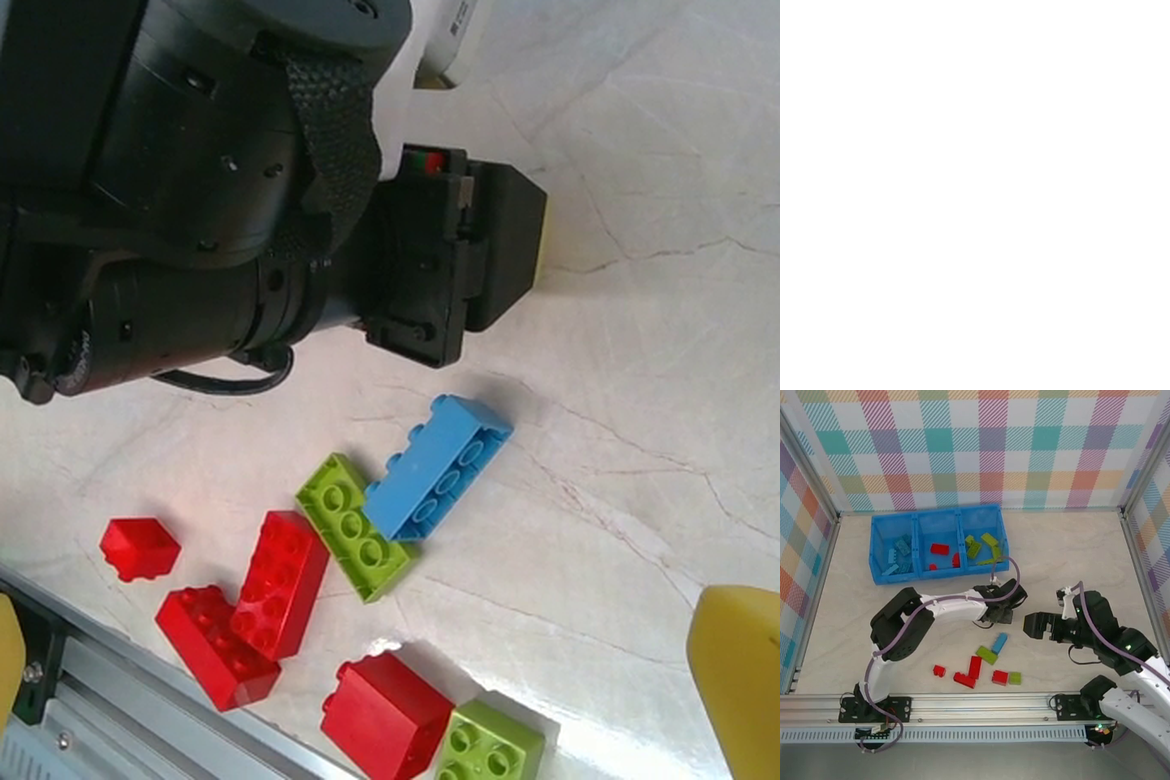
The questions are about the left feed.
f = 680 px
[INFO] distance from camera to the small lime green brick at (x=487, y=752): 24.6 cm
[INFO] width across the small red brick at (x=139, y=548): 4.4 cm
[INFO] lens-to-long red brick at (x=283, y=584) distance: 31.5 cm
[INFO] the long red brick at (x=283, y=584) major axis length: 6.6 cm
[INFO] the long red brick at (x=283, y=584)_width: 3.5 cm
